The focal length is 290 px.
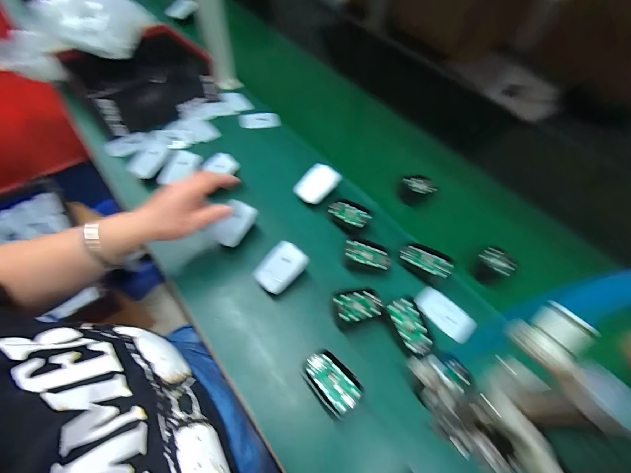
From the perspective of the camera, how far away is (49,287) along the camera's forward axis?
32.2 cm

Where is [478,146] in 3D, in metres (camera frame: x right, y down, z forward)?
(0.418, -0.232, 0.733)

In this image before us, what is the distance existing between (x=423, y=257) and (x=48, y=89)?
134.8 centimetres

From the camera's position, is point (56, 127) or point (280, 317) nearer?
point (280, 317)

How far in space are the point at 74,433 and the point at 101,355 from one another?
0.214ft

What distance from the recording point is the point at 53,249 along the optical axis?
0.32 m

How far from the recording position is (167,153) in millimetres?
480

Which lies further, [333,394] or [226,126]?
[226,126]

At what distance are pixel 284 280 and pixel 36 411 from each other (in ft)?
0.85

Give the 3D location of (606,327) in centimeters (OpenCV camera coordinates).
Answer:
(11.0, 3.4, 10.8)

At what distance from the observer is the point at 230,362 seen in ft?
1.18

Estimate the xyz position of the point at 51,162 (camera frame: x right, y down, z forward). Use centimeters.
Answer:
(-110.5, -31.0, 119.3)

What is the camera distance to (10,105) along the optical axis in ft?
3.44

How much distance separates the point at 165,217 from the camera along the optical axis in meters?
0.34

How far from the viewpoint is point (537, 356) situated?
0.11 meters

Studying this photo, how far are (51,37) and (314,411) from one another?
818 millimetres

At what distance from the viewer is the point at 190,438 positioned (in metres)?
0.24

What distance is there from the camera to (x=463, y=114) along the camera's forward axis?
0.71 meters

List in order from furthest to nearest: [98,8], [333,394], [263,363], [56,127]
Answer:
[56,127], [98,8], [263,363], [333,394]

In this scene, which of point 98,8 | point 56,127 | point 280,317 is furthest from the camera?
point 56,127

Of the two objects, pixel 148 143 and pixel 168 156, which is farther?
pixel 148 143

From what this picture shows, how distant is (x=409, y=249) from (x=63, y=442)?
418 millimetres
